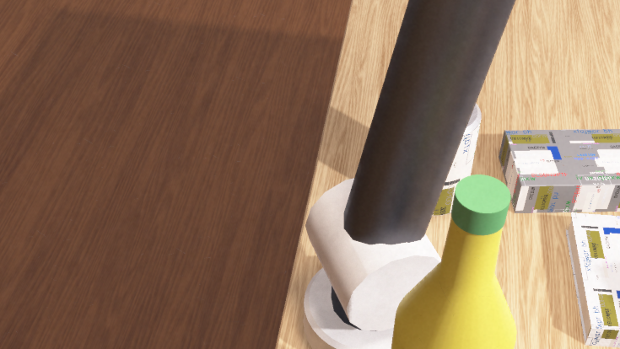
[request] How much greater is the camera distance to the box located at (591, 170) than to the bottle located at (459, 300)? [mm] Roughly is fine. Format: JSON
[reply] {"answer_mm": 370}
[request] Depth-wise, how much farther is point (126, 314) than point (564, 160)? [mm] Roughly is fine. Format: JSON
[reply] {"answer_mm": 736}
[request] Length of the straight line joining the box located at (591, 170) and point (284, 40)? [mm] Roughly is fine. Format: JSON
[reply] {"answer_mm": 1462}
